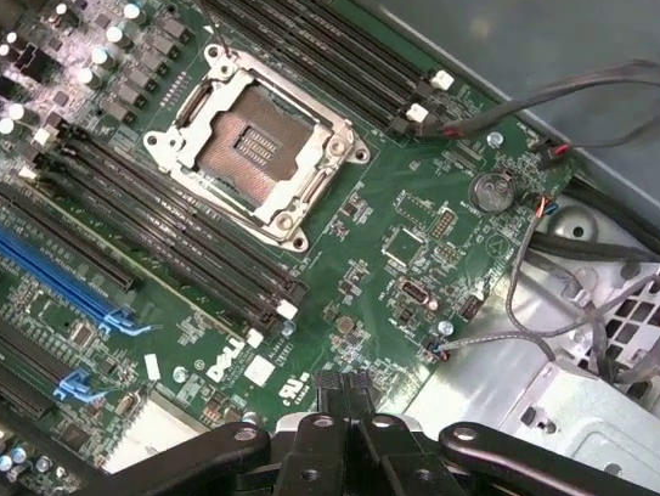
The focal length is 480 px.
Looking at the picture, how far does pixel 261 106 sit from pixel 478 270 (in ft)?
0.46

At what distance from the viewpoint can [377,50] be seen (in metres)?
0.24

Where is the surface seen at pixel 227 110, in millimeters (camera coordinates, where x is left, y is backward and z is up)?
(52, -244, 71)

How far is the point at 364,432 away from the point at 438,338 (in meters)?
0.15

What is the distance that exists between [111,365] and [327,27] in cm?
21.0

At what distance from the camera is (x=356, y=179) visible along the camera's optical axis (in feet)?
0.82

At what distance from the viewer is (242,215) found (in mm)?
248

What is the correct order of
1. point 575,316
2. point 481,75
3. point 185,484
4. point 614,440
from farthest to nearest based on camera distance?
point 575,316
point 481,75
point 614,440
point 185,484

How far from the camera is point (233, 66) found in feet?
0.80

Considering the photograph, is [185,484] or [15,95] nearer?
[185,484]

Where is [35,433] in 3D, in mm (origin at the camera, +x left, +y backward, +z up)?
(152, -243, -96)

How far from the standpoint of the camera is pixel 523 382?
0.26 m

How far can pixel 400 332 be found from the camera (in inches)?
9.89

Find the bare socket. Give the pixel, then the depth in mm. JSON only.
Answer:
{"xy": [257, 139], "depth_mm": 247}

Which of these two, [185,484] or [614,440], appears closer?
[185,484]

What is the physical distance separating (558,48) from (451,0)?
4.9 centimetres

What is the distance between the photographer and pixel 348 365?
0.825 ft

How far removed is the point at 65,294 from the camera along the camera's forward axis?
24.2 cm
